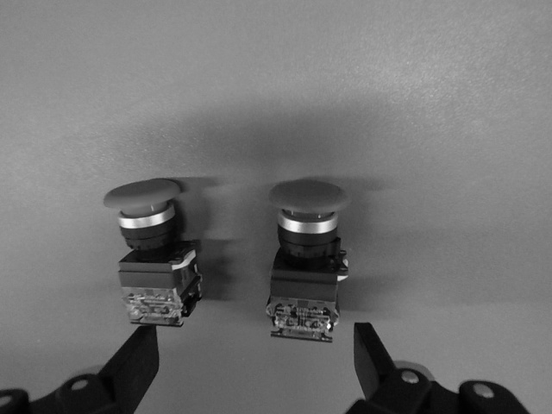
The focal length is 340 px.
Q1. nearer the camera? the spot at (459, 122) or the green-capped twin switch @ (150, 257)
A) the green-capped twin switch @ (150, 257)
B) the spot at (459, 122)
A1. B)

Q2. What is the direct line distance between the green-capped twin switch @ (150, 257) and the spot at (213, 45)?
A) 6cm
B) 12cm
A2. B)

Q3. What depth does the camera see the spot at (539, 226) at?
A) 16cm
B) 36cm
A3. A)

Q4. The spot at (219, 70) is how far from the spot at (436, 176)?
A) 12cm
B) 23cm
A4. A)

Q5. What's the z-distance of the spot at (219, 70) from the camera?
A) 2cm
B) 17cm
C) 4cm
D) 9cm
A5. B)

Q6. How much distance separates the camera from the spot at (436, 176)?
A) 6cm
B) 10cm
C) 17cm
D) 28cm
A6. C)

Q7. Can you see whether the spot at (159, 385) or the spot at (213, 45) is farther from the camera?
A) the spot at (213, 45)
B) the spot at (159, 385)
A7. B)

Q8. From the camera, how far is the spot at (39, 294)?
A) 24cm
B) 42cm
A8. A)

